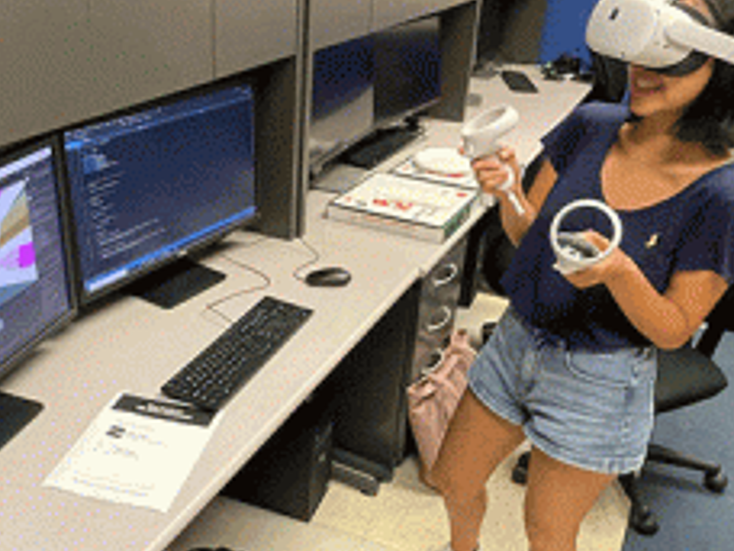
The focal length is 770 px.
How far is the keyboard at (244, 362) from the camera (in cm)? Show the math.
Edges: (183, 406), (288, 301)
True size ≈ 29.3 cm
Apparent size = √((288 − 183)² + (406 − 301)²) = 148 px
Depth = focal length × true size ÷ apparent size = 770 × 29.3 ÷ 148 = 152.4 cm
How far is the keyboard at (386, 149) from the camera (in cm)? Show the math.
Edges: (350, 165), (418, 125)
True size ≈ 28.8 cm
Apparent size = √((418 − 350)² + (165 − 125)²) = 79 px
Depth = focal length × true size ÷ apparent size = 770 × 28.8 ÷ 79 = 280.7 cm
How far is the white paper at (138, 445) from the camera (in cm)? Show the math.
Edges: (44, 483), (211, 418)
True size ≈ 29.6 cm
Apparent size = √((211 − 44)² + (483 − 418)²) = 179 px
Depth = focal length × true size ÷ apparent size = 770 × 29.6 ÷ 179 = 127.3 cm
